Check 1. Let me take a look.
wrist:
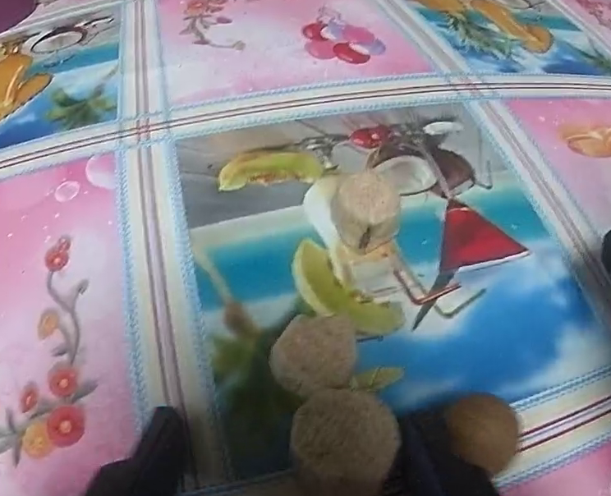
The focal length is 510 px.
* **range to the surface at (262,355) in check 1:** 13.7 cm
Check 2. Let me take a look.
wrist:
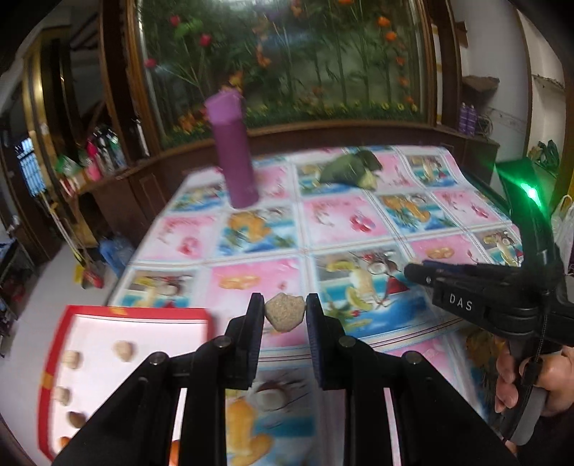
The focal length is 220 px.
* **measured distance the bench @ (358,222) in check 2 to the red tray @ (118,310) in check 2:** 37.8 cm
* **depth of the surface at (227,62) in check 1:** 22.5 cm
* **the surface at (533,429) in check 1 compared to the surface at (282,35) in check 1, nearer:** the surface at (533,429) in check 1
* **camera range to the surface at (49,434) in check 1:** 11.8 cm
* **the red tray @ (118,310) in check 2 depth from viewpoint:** 21.5 cm
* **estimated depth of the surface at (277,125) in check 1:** 19.6 cm
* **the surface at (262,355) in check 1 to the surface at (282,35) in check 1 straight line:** 17.4 cm
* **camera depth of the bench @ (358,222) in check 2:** 34.7 cm
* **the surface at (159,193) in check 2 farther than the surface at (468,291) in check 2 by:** 120.4 cm
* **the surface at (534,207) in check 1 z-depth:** 17.6 cm
